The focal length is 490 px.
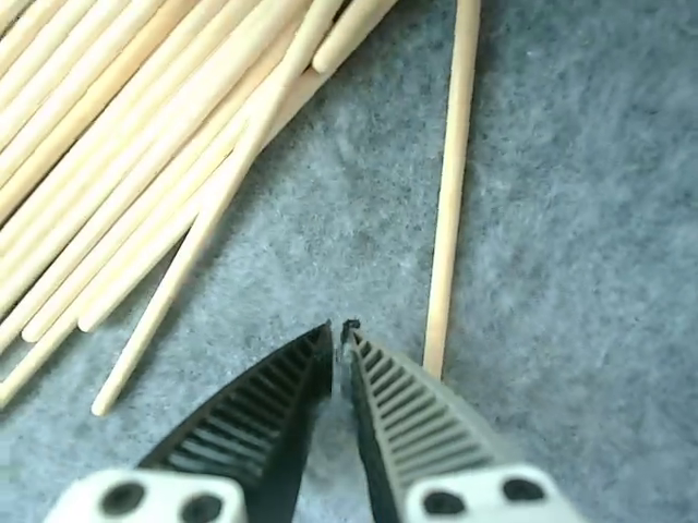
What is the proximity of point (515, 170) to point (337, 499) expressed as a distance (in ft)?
0.392

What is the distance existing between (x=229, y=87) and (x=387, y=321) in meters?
0.079

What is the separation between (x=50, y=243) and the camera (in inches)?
6.03

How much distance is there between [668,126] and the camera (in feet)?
0.405

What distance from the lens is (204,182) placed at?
140 mm

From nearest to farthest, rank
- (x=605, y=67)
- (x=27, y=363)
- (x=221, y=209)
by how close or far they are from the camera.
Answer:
(x=605, y=67), (x=221, y=209), (x=27, y=363)

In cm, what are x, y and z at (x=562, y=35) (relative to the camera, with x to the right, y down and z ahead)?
(5.2, -5.5, 12.1)

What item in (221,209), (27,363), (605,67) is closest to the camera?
(605,67)

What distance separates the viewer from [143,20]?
0.426 feet

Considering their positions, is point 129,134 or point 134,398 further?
point 134,398

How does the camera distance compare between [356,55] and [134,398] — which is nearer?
[356,55]

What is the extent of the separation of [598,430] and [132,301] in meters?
0.149

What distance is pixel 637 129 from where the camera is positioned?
0.124 metres

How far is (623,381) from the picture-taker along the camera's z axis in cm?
14.3

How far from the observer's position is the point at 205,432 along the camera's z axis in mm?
91

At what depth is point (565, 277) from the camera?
0.449 feet

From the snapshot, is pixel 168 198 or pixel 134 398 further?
pixel 134 398

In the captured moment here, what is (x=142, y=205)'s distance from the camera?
145mm

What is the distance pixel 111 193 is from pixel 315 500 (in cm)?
11.9

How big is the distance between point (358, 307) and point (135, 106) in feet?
0.277

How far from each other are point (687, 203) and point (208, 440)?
0.420 ft

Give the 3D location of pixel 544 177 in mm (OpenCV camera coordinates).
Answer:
(52, -22, 131)

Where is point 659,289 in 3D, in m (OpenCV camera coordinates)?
(0.084, 0.008, 0.134)
